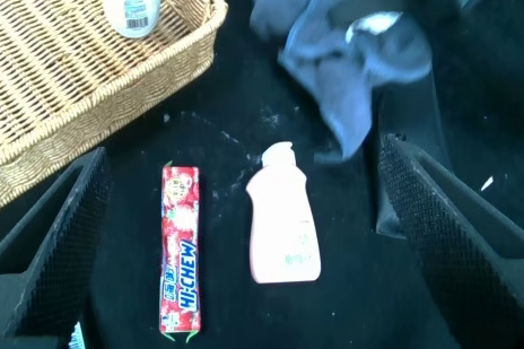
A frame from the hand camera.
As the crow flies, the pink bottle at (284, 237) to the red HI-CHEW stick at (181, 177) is 3.7 inches.
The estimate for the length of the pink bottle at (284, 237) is 4.5 inches.
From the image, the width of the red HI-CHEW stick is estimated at 1.0 inches.
